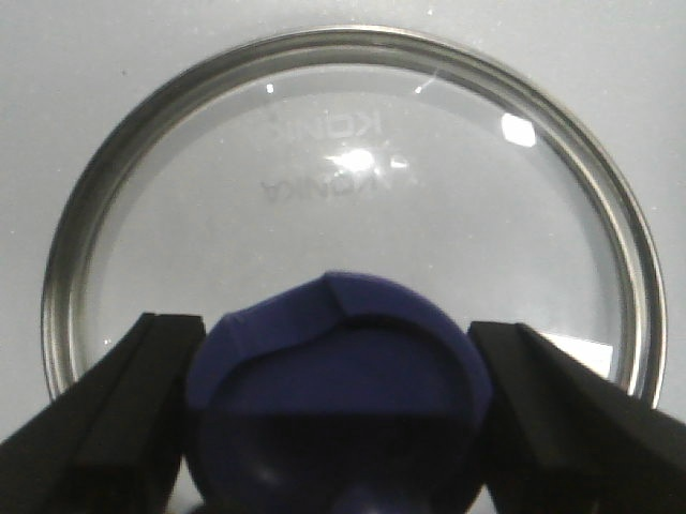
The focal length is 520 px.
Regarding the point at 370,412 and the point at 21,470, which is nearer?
the point at 21,470

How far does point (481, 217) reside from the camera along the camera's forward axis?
15.4cm

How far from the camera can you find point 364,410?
0.086 meters

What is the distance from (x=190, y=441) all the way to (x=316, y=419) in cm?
2.2

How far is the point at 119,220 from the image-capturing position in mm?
160

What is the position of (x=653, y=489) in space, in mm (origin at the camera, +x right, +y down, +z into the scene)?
(38, 32, 65)

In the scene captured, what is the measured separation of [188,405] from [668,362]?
0.139 meters

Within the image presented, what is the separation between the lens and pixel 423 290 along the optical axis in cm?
15.7

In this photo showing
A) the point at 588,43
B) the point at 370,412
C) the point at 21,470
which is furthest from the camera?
the point at 588,43

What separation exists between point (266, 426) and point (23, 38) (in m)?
0.139

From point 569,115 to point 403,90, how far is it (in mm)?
46

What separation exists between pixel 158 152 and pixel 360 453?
0.357ft

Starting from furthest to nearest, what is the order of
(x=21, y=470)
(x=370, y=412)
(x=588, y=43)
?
(x=588, y=43) > (x=370, y=412) > (x=21, y=470)

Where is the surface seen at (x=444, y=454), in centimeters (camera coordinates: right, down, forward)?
(1.6, 3.6, 8.6)

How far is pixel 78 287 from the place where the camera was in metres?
0.160

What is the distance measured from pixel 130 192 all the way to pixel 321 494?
10.9 cm

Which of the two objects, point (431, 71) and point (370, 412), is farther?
point (431, 71)

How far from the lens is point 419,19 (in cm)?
14.9

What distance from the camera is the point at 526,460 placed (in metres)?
0.076

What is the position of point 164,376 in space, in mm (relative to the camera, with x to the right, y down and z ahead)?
(-29, 23, 86)

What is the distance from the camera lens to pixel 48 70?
15.6 centimetres

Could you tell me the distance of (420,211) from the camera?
155 mm

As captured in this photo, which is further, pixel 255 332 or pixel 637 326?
pixel 637 326
